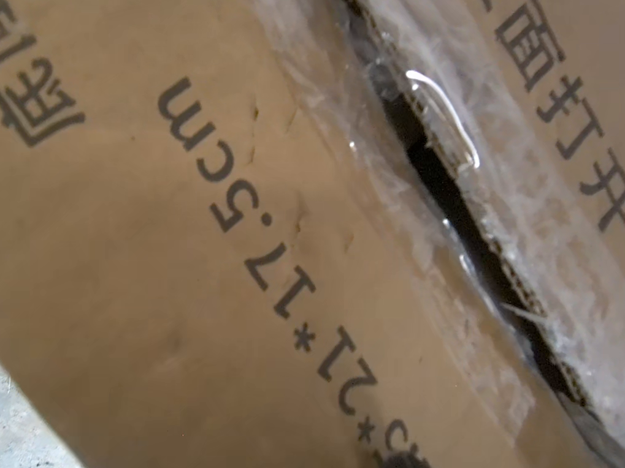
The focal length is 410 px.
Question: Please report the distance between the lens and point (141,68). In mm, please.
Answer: Around 83 mm.

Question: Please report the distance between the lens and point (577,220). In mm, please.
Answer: Around 147 mm.

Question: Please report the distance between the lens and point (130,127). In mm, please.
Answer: Around 79 mm.

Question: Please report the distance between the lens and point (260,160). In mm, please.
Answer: Around 96 mm.

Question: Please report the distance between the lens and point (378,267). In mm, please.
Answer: Around 111 mm.

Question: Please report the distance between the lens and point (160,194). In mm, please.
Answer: Around 81 mm.

